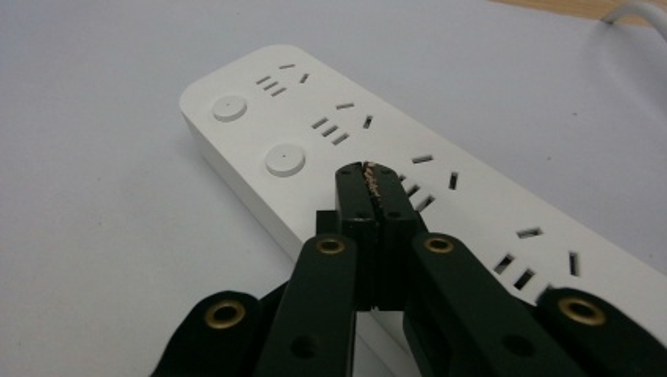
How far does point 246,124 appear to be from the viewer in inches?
5.80

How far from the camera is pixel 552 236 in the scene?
0.104m

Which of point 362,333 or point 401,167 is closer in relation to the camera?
point 362,333

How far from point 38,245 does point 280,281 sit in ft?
0.380

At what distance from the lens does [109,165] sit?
18.6 centimetres

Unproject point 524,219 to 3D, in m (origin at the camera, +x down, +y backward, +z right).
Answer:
(0.009, -0.109, 0.062)

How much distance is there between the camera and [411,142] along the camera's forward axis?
5.29 inches

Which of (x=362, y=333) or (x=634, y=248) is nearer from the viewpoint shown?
(x=362, y=333)

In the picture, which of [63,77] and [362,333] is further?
[63,77]

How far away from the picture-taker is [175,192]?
0.555 feet

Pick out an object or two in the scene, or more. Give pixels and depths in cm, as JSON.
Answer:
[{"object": "power strip", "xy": [439, 195], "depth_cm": 11.7}]

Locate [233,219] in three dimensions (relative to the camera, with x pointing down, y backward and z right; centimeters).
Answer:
(1.4, -15.6, -4.5)

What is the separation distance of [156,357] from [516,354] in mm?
119

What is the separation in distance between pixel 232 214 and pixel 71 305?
0.233ft

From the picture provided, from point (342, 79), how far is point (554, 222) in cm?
10.7

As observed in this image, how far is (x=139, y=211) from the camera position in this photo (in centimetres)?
16.3

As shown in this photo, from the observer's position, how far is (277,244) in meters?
0.146

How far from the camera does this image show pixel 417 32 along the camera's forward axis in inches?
9.78
